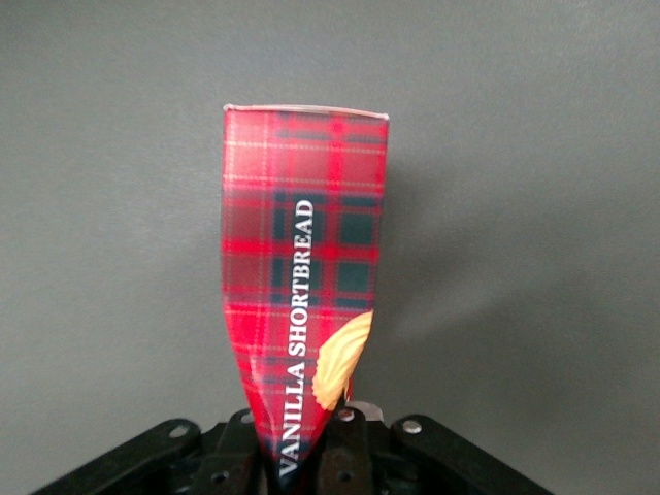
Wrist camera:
**Question:** Estimate the distance from the camera to the spot at (320,157).
(a) 53 millimeters
(b) 100 millimeters
(c) 353 millimeters
(d) 187 millimeters
**Answer:** (b)

**Question:** Identify whichever of the spot at (521,89) and the spot at (258,185) lies farther from the camera.
(a) the spot at (521,89)
(b) the spot at (258,185)
**Answer:** (a)

**Question:** Range to the box at (305,309)?
(a) 103 millimeters
(b) 49 millimeters
**Answer:** (a)

**Question:** What is the distance between the camera and the spot at (140,254)?
(a) 216 millimeters
(b) 869 millimeters
(c) 433 millimeters
**Answer:** (a)

**Question:** In this picture, how far from the camera is the spot at (149,455)?
(a) 45 millimeters
(b) 99 millimeters
**Answer:** (b)

